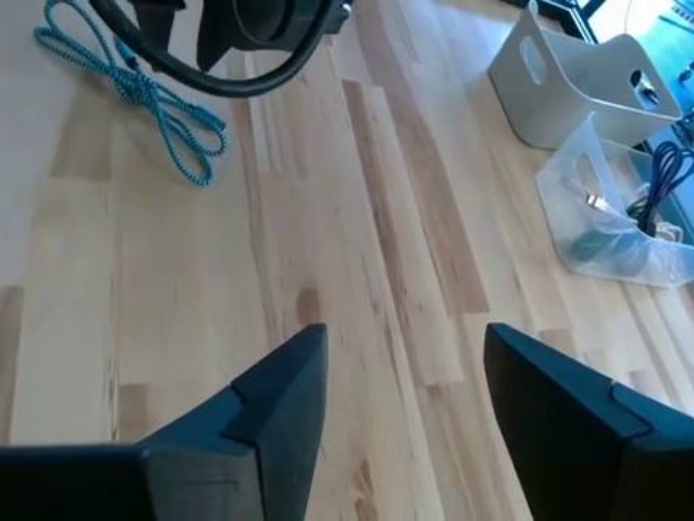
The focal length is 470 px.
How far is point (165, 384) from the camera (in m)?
0.249
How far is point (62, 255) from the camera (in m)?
0.255
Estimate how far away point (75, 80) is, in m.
0.307
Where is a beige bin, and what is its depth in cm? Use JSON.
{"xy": [560, 77], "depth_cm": 44.7}
